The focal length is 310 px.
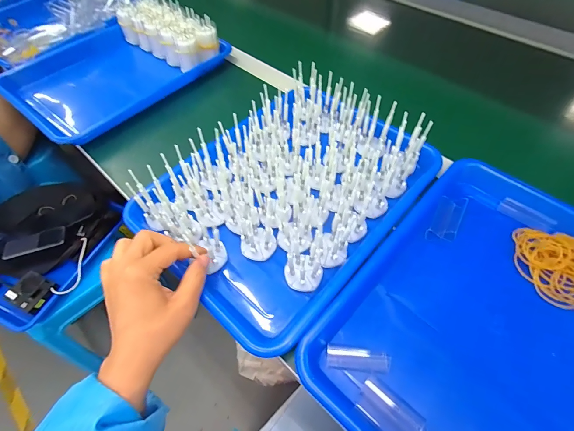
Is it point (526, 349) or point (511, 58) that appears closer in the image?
point (526, 349)

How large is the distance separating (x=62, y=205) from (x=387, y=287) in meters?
0.867

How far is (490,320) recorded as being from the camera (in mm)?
317

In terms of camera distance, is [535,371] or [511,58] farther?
[511,58]

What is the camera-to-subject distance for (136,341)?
239 mm

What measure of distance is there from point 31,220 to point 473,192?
975mm

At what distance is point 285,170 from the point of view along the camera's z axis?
1.260ft

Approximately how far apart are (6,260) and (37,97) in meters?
0.388

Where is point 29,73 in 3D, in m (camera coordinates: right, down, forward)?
(-0.448, -0.246, 0.533)

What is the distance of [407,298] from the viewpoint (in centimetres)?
32.2

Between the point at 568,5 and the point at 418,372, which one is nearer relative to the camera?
the point at 418,372

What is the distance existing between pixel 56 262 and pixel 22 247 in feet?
0.251

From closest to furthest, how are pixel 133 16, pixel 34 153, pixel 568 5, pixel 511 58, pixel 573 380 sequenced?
pixel 573 380 < pixel 133 16 < pixel 34 153 < pixel 511 58 < pixel 568 5

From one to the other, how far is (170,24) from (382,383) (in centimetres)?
60.1

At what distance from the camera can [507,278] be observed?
1.074 ft

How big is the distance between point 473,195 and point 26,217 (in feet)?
3.239

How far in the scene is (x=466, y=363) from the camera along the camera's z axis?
0.300 meters

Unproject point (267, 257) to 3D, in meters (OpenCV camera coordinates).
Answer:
(-0.021, 0.046, 0.331)

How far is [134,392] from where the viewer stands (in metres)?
0.239

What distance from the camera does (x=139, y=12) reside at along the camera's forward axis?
54.1 centimetres

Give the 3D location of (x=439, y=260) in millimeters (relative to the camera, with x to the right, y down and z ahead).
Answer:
(168, 50, 339)

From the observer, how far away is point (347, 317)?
11.61 inches

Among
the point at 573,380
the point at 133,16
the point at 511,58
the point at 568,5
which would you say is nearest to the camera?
the point at 573,380
